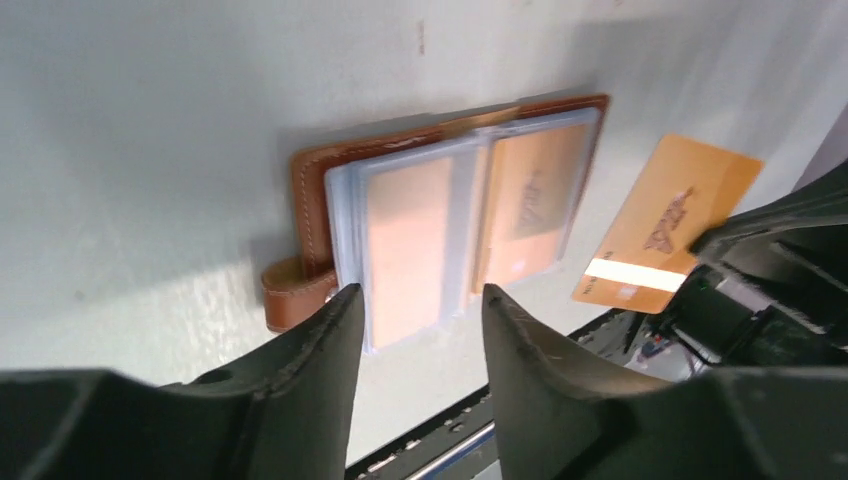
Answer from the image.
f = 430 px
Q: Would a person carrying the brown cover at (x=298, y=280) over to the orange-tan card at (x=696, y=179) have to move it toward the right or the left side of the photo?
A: right
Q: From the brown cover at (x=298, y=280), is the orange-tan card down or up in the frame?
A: up
